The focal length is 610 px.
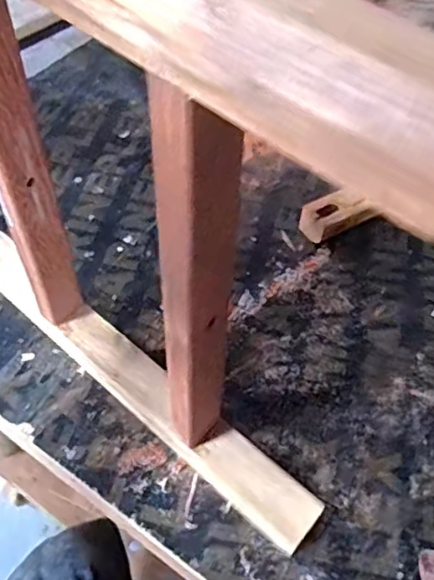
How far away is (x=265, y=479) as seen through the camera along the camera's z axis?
0.399 metres

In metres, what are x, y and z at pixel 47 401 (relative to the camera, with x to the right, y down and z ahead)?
(-0.123, 0.080, 0.451)

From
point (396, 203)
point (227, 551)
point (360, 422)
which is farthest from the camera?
point (360, 422)

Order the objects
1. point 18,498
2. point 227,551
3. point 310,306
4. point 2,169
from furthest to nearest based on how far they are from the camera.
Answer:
point 18,498
point 310,306
point 227,551
point 2,169

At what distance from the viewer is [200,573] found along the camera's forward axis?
0.391m

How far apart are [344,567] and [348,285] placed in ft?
0.729

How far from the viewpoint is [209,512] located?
0.413 meters

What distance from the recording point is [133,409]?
0.430m

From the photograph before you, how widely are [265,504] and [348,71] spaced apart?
1.053 ft

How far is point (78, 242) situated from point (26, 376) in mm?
133

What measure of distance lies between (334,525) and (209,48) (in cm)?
34.3

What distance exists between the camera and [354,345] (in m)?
0.488

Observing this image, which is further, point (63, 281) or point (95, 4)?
point (63, 281)

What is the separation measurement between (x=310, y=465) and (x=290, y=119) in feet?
1.078

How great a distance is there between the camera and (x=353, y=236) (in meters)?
0.548

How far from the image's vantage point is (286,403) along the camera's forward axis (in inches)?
17.99

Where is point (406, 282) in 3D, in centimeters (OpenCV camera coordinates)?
(16.5, -0.6, 52.4)

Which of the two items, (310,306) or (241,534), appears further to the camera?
(310,306)

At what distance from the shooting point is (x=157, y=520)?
40.7cm

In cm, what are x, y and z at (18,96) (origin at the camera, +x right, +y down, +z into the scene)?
(-10.0, -9.7, 30.2)

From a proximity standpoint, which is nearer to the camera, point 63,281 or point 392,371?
point 63,281

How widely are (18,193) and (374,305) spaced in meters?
0.304

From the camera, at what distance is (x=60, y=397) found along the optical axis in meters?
0.453
